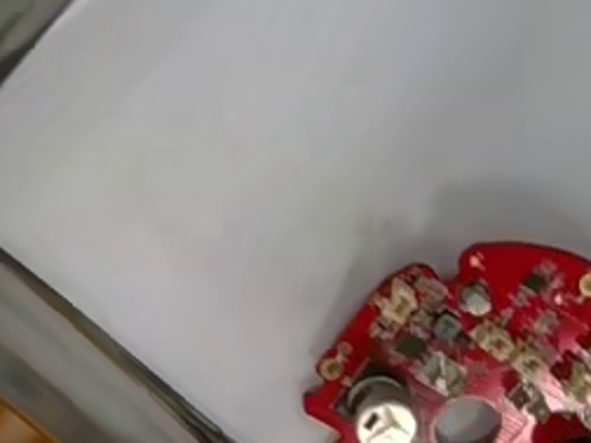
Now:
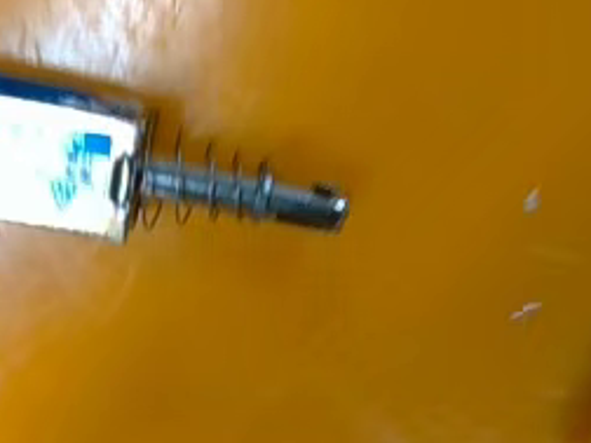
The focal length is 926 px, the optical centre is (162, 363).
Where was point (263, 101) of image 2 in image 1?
out of view
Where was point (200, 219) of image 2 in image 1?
out of view
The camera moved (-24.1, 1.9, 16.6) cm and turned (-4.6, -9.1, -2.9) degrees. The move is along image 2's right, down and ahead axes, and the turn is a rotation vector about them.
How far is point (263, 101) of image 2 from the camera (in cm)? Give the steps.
In image 1: out of view, so can't triangulate
Depth by eye: about 10.9 cm
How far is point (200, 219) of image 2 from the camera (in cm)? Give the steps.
In image 1: out of view, so can't triangulate
Depth by eye: about 11.6 cm
